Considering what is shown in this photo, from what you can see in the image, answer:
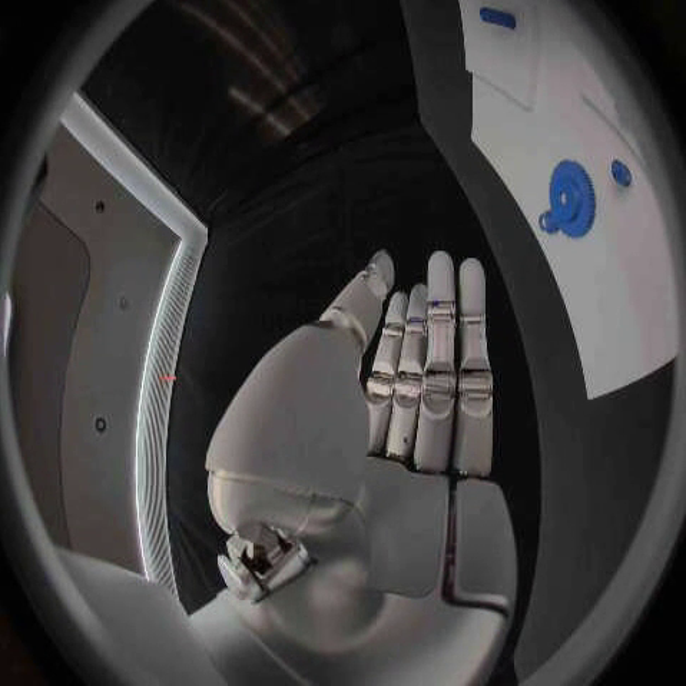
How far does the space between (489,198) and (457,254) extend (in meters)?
0.354

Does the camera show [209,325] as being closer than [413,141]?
No

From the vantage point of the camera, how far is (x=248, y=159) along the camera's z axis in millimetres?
996

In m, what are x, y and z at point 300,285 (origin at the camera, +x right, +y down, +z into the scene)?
(-0.187, -0.199, 0.815)

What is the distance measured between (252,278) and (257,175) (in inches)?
26.76

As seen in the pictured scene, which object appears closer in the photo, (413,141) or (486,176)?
(486,176)

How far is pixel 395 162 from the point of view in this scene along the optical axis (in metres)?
0.755

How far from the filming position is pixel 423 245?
0.626 meters

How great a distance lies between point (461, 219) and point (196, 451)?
1.628m

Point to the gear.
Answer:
(570,192)

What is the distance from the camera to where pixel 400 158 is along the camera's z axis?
2.462 feet

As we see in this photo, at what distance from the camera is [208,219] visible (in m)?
1.412

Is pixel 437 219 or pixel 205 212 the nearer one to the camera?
pixel 437 219

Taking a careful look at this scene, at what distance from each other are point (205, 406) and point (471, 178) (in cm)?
136.1

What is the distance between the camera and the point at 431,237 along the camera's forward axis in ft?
2.030

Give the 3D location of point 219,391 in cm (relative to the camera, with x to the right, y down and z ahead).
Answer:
(-66.1, 20.9, 90.5)

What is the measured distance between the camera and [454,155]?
30.7 cm

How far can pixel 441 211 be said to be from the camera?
2.036 feet
